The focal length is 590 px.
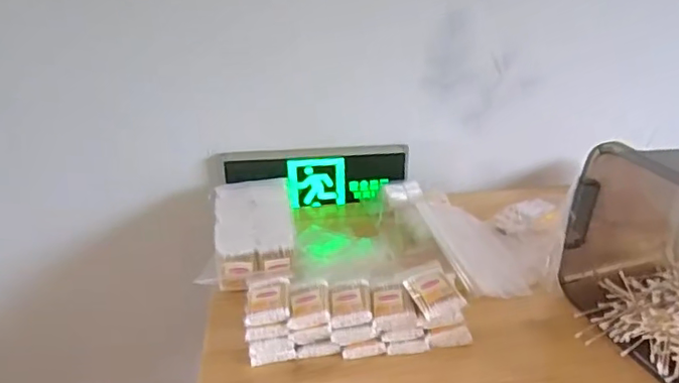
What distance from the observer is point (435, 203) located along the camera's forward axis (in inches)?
41.26

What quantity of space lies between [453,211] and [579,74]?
0.342 m

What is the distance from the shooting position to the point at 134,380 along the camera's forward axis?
1523 mm

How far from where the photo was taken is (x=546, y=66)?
3.419ft

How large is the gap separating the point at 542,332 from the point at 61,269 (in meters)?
1.157

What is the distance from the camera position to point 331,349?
0.788 m

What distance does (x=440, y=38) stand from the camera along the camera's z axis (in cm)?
106.5

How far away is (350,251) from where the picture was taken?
3.139 ft

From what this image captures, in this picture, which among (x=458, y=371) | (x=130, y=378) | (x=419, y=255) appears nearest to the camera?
(x=458, y=371)

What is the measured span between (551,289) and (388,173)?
14.81 inches

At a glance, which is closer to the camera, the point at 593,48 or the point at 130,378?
the point at 593,48

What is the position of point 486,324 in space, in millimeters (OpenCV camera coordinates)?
(204, 184, 817)

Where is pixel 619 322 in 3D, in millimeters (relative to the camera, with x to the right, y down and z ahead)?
(376, 175, 779)

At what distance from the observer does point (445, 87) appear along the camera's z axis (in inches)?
42.85

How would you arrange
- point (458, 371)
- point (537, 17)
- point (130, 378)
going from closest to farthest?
point (458, 371) < point (537, 17) < point (130, 378)

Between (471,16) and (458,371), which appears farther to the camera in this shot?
(471,16)

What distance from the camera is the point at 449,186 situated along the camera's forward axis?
1139mm

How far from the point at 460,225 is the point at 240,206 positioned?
0.372 m

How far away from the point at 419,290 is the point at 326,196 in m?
0.371

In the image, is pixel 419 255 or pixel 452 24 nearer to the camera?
pixel 419 255

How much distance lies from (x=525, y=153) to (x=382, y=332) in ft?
1.600

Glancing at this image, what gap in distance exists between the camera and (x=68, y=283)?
1.475m

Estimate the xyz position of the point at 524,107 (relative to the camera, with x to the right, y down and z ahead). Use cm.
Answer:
(33.8, -15.3, 106.5)
